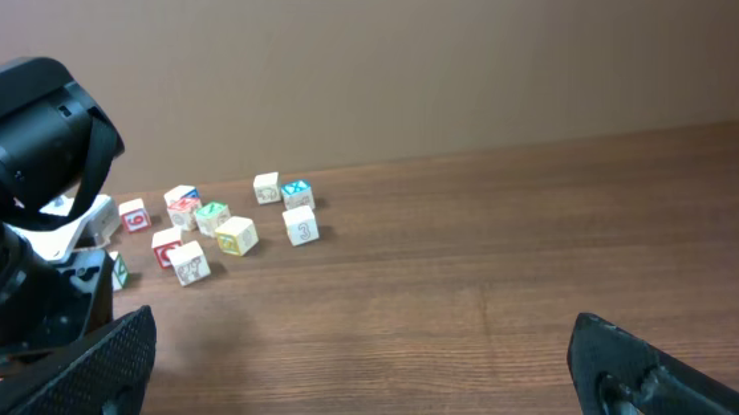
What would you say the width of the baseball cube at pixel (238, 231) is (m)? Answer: 0.044
